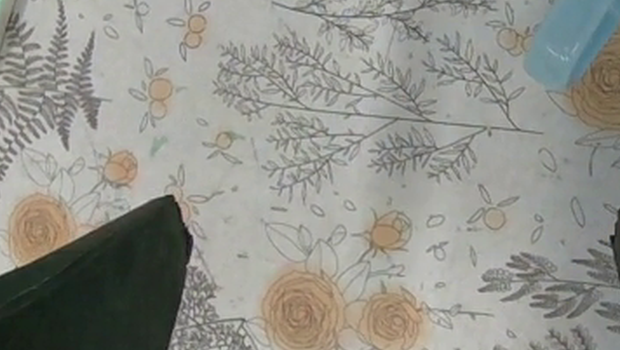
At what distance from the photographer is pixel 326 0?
1.129ft

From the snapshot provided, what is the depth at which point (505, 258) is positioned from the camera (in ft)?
1.033

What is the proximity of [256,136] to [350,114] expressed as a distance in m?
0.047

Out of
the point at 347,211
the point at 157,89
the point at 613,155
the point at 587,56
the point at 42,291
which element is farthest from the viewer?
the point at 157,89

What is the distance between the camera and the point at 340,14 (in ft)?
1.122

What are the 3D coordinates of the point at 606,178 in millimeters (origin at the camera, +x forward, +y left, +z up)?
(299, -122, -2)

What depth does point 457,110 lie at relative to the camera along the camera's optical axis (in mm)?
322

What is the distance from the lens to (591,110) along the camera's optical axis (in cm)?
30.1

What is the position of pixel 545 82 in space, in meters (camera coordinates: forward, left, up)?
(0.224, -0.073, 0.028)

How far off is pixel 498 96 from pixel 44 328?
9.87 inches

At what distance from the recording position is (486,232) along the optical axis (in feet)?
1.043

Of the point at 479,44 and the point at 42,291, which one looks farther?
the point at 479,44

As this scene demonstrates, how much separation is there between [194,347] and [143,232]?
0.825 ft

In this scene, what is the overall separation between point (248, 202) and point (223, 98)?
2.01 inches

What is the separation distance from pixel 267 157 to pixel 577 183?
14.1 centimetres

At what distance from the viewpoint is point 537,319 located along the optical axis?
1.018 ft

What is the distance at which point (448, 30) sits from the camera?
0.323 meters

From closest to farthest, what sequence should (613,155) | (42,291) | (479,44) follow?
(42,291), (613,155), (479,44)

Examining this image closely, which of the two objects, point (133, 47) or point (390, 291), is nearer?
point (390, 291)

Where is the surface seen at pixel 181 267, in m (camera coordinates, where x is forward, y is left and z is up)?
(0.153, 0.024, -0.018)

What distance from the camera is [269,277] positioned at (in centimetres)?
35.6

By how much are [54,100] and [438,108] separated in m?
0.199

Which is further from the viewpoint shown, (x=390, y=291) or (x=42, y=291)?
(x=390, y=291)
